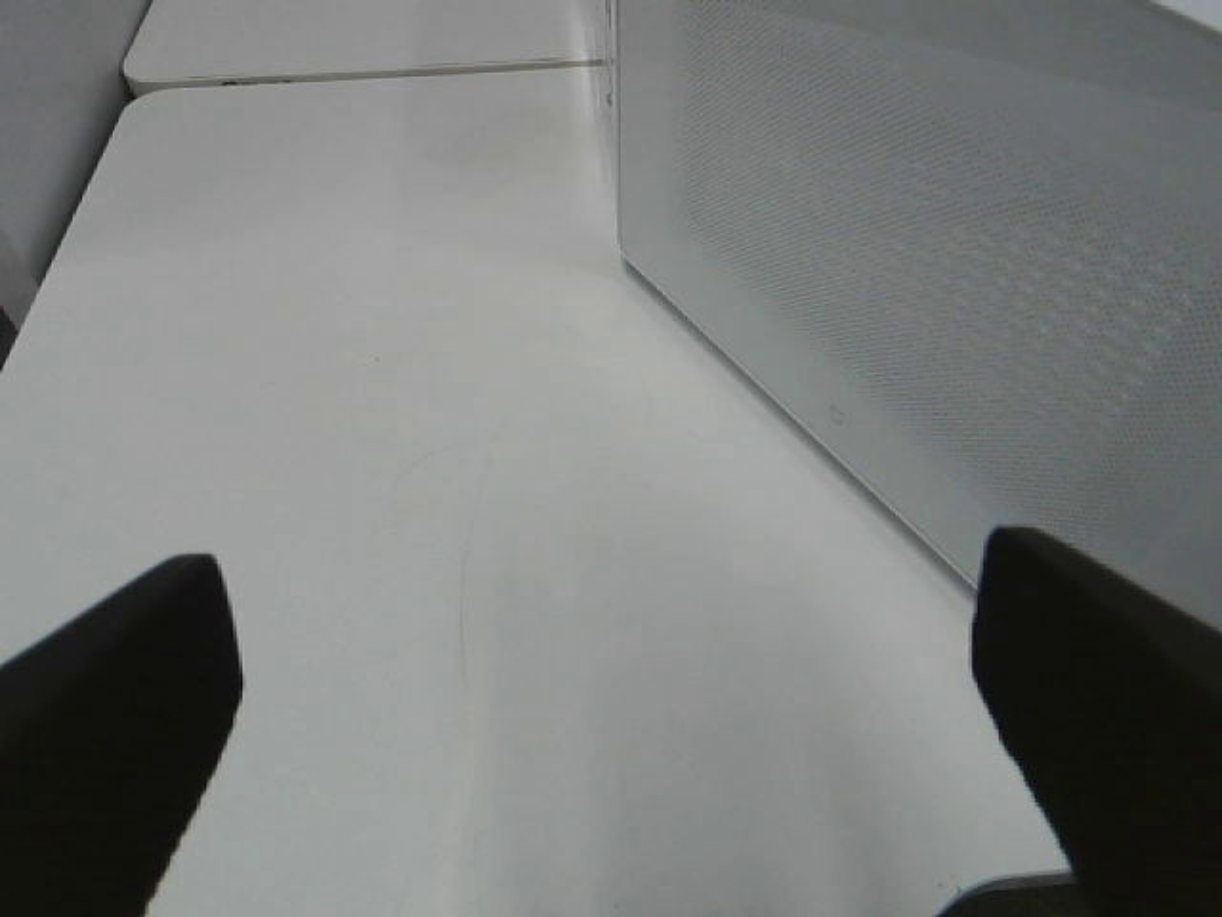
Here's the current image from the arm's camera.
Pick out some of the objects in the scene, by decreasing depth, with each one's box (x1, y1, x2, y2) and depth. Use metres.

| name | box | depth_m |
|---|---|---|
| gray metal panel | [0, 0, 149, 279] | 0.632 |
| gray metal panel | [619, 0, 1222, 623] | 0.316 |

